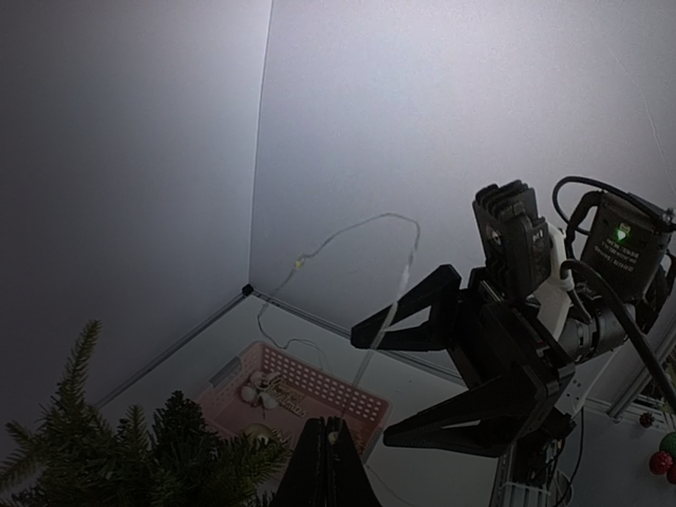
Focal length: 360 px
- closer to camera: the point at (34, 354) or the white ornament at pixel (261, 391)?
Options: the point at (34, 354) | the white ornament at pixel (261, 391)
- the point at (34, 354)
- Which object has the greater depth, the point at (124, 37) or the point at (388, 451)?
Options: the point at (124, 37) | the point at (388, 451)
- the point at (388, 451)
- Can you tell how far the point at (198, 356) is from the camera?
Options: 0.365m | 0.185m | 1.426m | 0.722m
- 0.722m
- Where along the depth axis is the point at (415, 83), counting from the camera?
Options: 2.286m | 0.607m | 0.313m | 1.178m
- 0.607m
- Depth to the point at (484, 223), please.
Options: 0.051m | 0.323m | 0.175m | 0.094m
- 0.175m
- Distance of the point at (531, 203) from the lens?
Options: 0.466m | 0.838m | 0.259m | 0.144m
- 0.144m
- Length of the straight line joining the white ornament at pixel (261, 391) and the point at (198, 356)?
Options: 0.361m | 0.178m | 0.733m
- 0.178m
